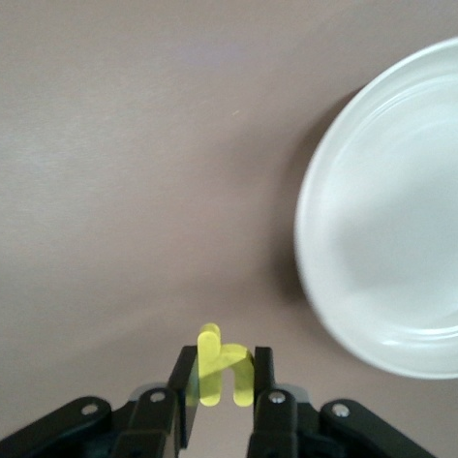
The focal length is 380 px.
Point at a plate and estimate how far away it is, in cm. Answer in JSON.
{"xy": [428, 231], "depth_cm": 23.1}
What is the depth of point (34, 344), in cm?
24.1
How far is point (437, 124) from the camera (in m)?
0.214
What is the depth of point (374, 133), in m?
0.210
